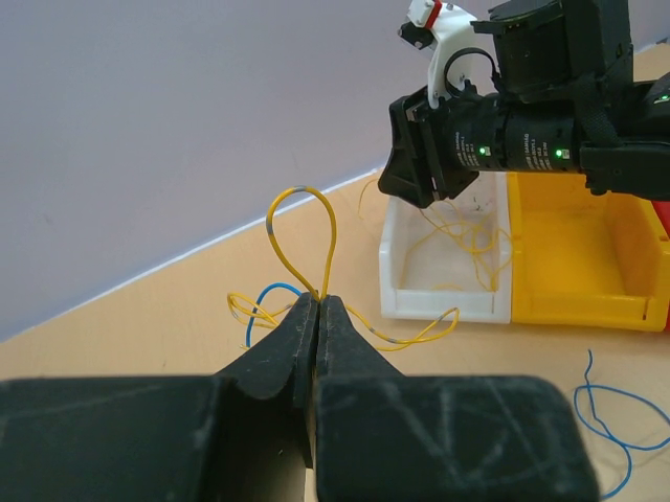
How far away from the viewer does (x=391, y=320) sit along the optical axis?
1.427ft

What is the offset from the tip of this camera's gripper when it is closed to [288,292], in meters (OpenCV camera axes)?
(-0.054, 0.026, 0.343)

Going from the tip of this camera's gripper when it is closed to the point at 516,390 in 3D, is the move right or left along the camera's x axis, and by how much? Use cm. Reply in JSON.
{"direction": "right", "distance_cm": 2.0}

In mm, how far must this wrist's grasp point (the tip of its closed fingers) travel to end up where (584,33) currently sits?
214

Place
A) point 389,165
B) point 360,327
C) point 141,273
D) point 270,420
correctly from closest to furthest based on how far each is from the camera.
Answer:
1. point 270,420
2. point 389,165
3. point 360,327
4. point 141,273

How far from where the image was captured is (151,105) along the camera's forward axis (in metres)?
0.45

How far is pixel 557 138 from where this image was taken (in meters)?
0.27

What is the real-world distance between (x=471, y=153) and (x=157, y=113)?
1.122 ft

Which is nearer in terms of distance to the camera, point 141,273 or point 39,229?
point 39,229

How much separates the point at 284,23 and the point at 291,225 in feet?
0.81

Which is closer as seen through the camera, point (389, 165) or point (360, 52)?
point (389, 165)

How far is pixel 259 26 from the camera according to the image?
0.44 m

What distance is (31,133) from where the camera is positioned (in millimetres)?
419

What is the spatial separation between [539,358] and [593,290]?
95 mm

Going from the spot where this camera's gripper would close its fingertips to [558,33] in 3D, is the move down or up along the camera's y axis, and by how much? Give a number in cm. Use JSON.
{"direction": "up", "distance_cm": 14.4}

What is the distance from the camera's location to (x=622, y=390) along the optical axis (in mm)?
341

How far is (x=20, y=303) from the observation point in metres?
0.54

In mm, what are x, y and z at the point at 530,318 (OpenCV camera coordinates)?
(171, 55, 362)

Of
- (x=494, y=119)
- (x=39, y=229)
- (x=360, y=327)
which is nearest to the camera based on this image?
(x=494, y=119)

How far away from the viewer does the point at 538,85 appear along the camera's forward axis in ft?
0.83

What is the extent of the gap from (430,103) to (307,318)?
0.27 m

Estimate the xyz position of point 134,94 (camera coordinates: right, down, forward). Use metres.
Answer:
(-0.217, -0.173, 0.432)

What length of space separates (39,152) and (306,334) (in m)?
0.47

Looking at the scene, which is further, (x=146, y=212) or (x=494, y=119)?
(x=146, y=212)

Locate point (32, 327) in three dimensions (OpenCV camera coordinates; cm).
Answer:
(-41.7, 9.7, 55.4)

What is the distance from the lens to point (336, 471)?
29 mm

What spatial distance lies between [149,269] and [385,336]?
356 mm
